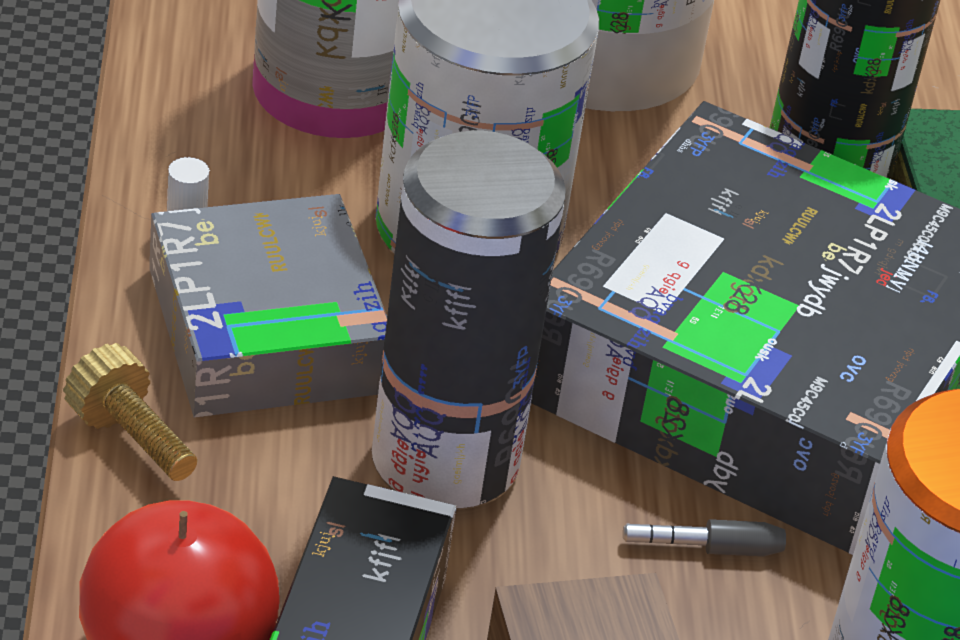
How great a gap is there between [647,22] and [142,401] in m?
0.285

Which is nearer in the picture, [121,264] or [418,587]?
[418,587]

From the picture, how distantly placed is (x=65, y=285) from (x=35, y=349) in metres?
0.076

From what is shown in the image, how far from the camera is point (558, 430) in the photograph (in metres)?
0.981

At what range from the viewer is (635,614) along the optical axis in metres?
0.863

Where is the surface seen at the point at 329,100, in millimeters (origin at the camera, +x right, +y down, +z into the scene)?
(-60, -88, 1080)

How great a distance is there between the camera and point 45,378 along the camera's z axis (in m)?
2.006

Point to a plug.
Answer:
[715,536]

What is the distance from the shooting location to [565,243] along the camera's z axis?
1.060 m

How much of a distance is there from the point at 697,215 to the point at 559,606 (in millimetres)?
202

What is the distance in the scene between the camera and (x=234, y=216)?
1.005 metres

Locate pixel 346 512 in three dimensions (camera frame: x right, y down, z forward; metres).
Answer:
(-0.044, 0.063, 0.888)

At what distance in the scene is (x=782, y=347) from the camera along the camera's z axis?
37.67 inches

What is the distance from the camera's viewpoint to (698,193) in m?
1.016

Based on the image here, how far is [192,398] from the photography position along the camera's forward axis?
96.3 cm

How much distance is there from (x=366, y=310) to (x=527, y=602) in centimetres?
15.7

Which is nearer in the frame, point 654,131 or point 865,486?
point 865,486

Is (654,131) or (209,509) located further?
(654,131)
